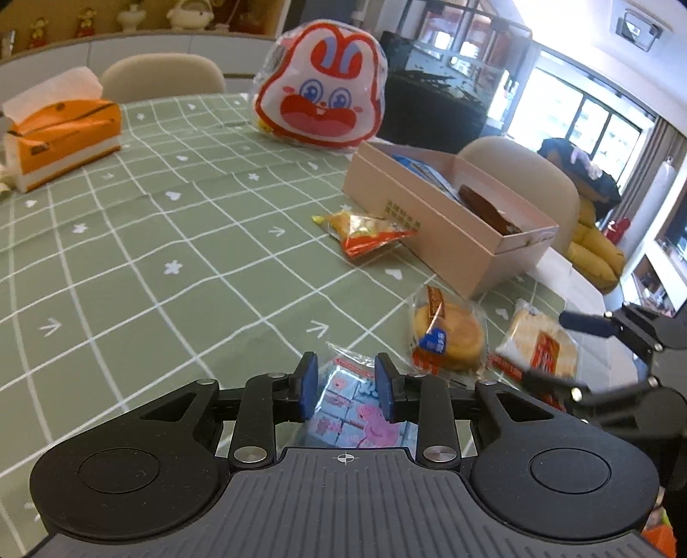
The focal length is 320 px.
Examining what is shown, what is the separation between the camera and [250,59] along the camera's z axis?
3.707 feet

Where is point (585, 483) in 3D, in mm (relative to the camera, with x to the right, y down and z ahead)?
(49, 41, 42)

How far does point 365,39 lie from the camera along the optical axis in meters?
0.394

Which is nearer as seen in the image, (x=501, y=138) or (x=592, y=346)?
(x=592, y=346)

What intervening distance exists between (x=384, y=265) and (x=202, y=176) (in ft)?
0.724

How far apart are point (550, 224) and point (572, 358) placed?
0.203 m

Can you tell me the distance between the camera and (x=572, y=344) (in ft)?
0.777

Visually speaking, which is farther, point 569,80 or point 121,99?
point 569,80

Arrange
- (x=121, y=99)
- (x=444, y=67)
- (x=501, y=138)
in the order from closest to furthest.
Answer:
(x=121, y=99)
(x=501, y=138)
(x=444, y=67)

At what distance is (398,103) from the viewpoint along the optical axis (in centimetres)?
198.3

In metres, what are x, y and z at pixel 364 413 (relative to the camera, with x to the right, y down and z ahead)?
(0.010, 0.063, 0.149)

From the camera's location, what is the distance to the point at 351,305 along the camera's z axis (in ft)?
0.747

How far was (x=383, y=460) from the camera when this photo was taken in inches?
2.38

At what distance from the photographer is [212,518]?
1.63 inches

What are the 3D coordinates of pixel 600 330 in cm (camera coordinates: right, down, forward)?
(21.7, 3.9, 20.8)

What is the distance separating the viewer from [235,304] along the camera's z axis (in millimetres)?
197

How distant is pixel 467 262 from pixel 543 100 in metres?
4.609

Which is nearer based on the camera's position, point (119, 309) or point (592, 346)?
point (119, 309)

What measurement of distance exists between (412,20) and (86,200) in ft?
9.005

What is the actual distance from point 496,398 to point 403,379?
34 millimetres

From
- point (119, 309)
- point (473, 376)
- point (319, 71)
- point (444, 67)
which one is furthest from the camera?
point (444, 67)

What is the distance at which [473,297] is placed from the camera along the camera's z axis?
275mm

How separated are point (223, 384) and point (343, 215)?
19.4 cm
